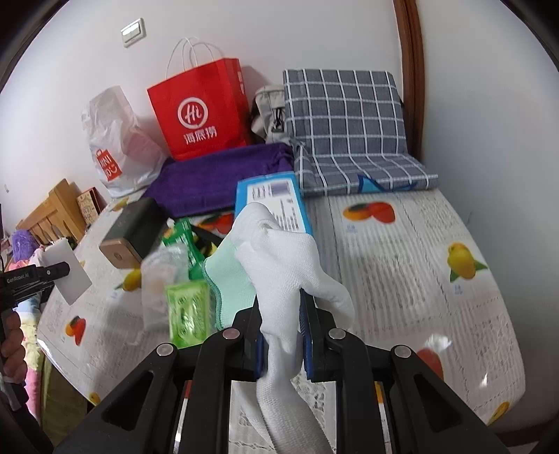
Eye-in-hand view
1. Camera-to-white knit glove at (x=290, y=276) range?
approx. 3.9 in
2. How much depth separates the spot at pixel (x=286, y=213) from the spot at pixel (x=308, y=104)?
approx. 5.3 in
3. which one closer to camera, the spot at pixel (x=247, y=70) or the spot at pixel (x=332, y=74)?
the spot at pixel (x=332, y=74)
